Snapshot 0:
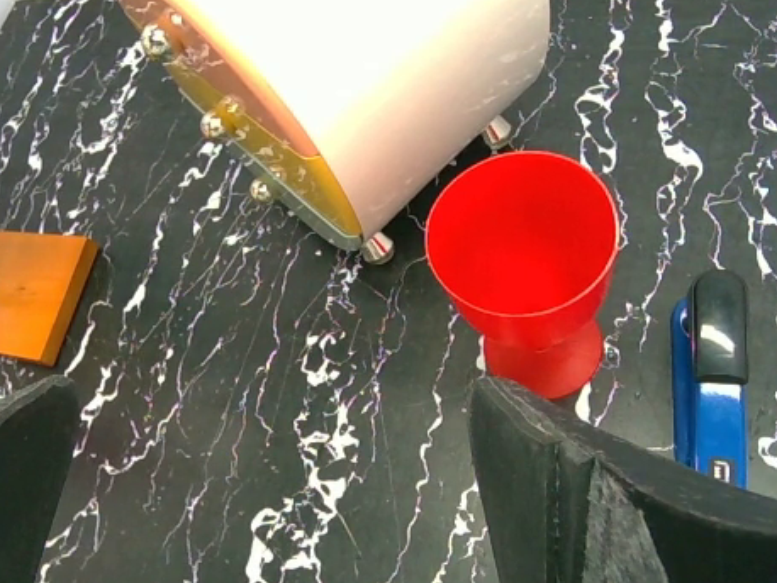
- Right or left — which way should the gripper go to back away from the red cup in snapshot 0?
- left
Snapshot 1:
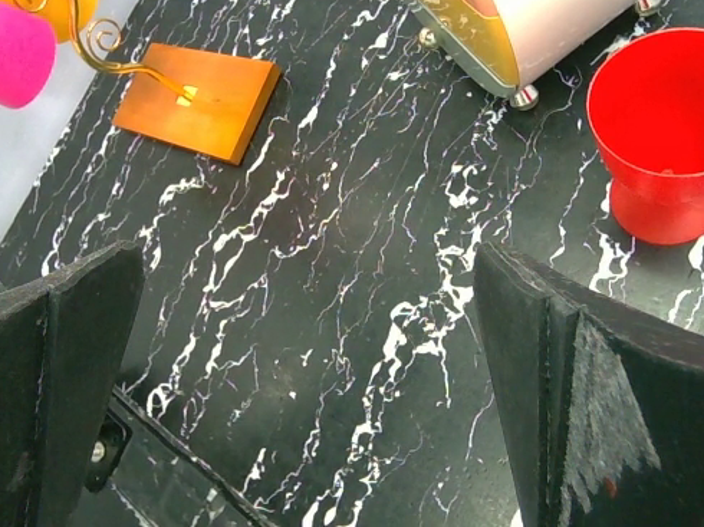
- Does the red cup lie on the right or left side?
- right
